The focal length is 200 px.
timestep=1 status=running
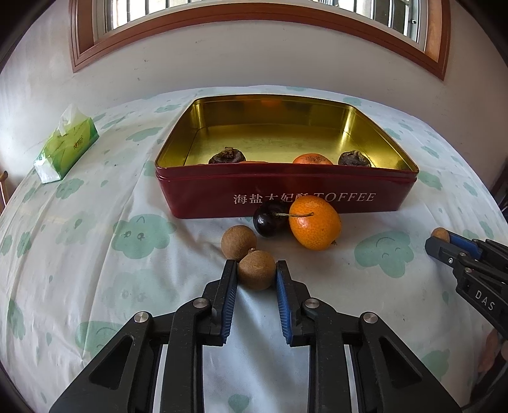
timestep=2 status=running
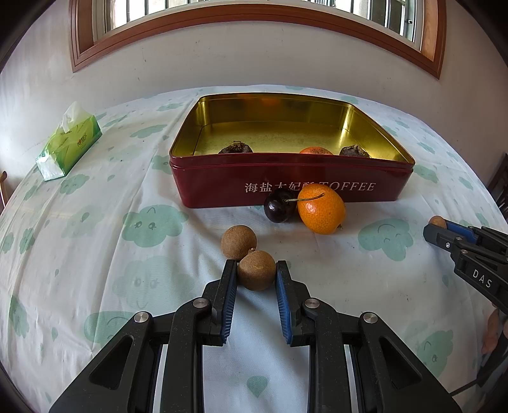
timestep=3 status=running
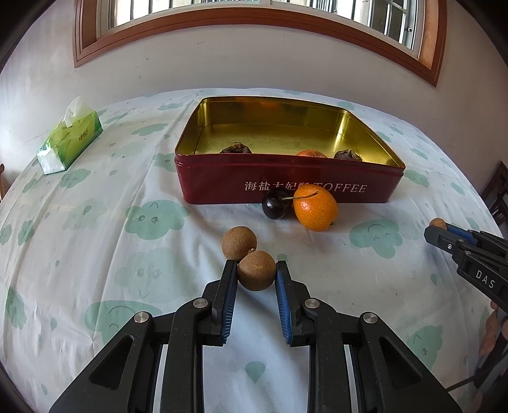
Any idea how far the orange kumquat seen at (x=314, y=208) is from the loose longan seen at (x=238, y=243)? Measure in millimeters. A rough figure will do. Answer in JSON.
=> {"value_mm": 64}
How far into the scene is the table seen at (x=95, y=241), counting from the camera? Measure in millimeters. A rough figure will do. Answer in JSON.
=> {"value_mm": 137}
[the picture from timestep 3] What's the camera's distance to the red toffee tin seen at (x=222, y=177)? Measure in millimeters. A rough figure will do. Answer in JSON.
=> {"value_mm": 155}
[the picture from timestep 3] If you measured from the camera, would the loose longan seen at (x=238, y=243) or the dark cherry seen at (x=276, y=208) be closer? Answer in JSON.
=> {"value": "loose longan"}
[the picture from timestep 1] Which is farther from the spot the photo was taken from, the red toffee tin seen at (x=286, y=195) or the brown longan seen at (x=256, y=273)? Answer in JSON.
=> {"value": "red toffee tin"}
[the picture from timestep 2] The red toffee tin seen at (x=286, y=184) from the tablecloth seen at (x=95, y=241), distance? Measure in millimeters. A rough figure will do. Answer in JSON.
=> {"value_mm": 182}
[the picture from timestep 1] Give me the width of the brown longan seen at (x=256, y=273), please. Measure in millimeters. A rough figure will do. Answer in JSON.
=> {"value_mm": 22}
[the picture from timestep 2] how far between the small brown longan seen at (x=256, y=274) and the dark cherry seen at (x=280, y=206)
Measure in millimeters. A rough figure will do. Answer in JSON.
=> {"value_mm": 55}
